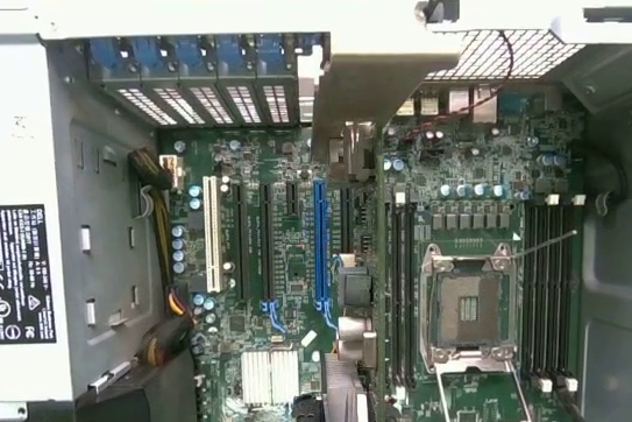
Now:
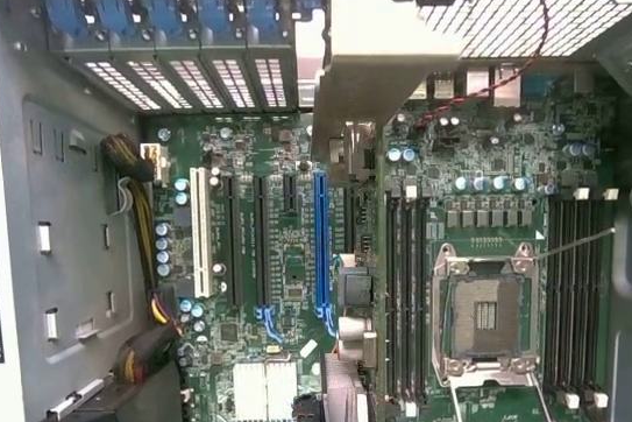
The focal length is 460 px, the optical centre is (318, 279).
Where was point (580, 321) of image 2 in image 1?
[553, 313]
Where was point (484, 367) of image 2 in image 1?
[467, 355]
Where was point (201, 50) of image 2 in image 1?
[218, 80]
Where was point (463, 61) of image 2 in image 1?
[446, 82]
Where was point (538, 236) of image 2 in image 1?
[515, 237]
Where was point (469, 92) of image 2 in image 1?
[451, 110]
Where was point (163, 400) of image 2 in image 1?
[182, 381]
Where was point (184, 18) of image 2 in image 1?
[204, 52]
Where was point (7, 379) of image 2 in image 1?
[58, 356]
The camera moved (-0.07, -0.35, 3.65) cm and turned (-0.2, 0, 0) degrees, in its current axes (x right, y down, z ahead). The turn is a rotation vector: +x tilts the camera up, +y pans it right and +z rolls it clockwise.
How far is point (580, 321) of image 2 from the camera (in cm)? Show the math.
In image 1: (553, 313)
Lens distortion: small
Corrected for the turn = (553, 313) rotated by (0.2, 0, 0) degrees = (553, 311)
Disparity in x = 553 - 580 = -27 px
Pixels from centre = 553 - 318 = 235 px
Depth = (focal length * move right - pixels from centre * move ahead) / disparity = (460 * (-0.07) - 235 * 3.65) / (-27) = (-32.2 - 857.75) / (-27) = -889.95 / (-27) = 33.0 cm
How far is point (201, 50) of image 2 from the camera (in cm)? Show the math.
In image 1: (218, 80)
Lens distortion: small
Corrected for the turn = (218, 80) rotated by (0.2, 0, 0) degrees = (218, 78)
Disparity in y = 78 - 50 = 28 px
Pixels from centre = 78 - 279 = -201 px
Depth = (focal length * move down - pixels from centre * move ahead) / disparity = (460 * (-0.35) - (-201) * 3.65) / 28 = (-161 - (-733.65)) / 28 = 572.65 / 28 = 20.5 cm
